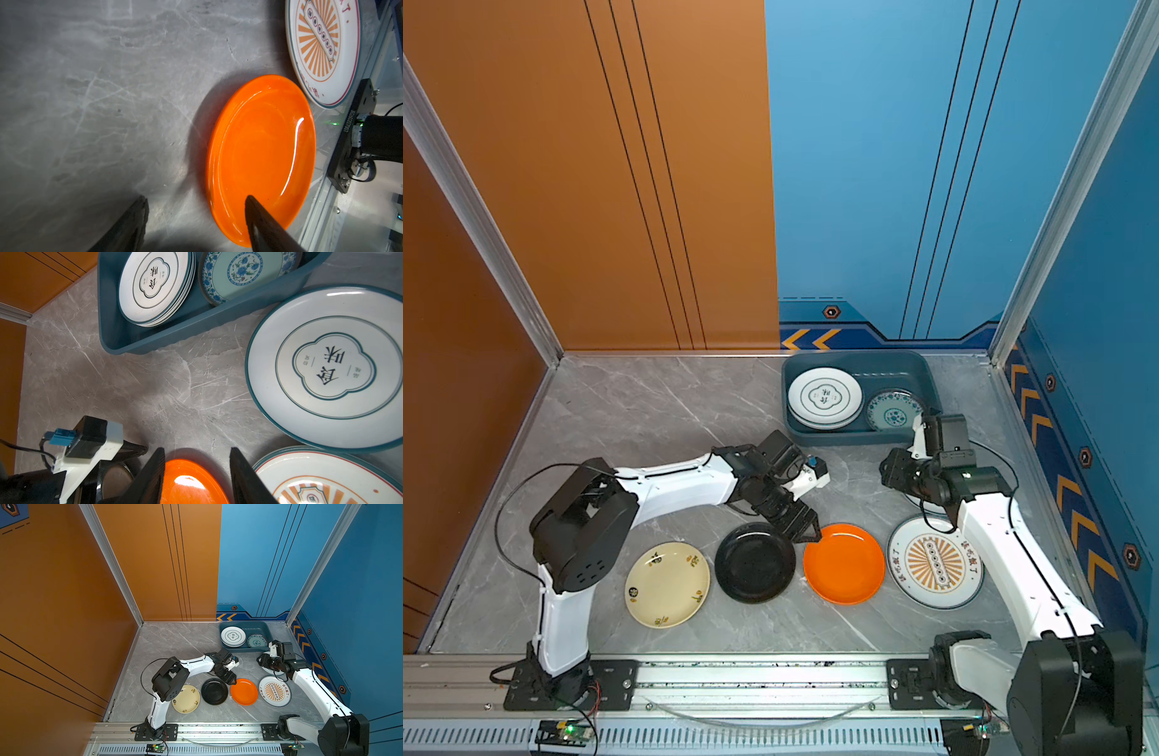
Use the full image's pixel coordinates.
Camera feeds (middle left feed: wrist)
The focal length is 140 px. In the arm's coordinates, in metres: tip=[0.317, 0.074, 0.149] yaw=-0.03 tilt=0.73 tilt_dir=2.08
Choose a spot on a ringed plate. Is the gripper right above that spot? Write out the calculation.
Ringed plate: at (327, 365)
Spot straight below the gripper: (232, 421)
Error right in the image: about 0.119 m
Error up in the image: about 0.071 m
Image right, in the arm's axes = (cos(yaw), sin(yaw)) = (cos(-0.03), sin(-0.03)) = (1.000, -0.030)
Image up, in the arm's axes = (-sin(yaw), cos(yaw)) = (0.030, 1.000)
Move = error right * image right + error up * image up = 0.119 * (1.000, -0.030) + 0.071 * (0.030, 1.000) = (0.121, 0.067) m
New position = tip + move = (0.317, 0.074) + (0.121, 0.067) = (0.438, 0.141) m
Length of the move = sqrt(0.121^2 + 0.067^2) = 0.138 m
Lined up (within 0.02 m)? 0.138 >= 0.02, so no
